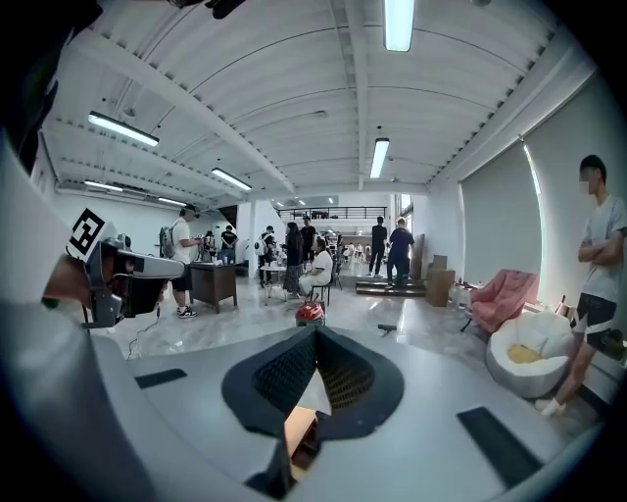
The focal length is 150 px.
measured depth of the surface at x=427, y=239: 3.45 m
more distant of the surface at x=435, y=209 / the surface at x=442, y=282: the surface at x=435, y=209
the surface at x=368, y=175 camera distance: 3.22 m
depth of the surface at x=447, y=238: 2.65 m
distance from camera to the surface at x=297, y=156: 2.60 m
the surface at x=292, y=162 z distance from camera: 2.80 m
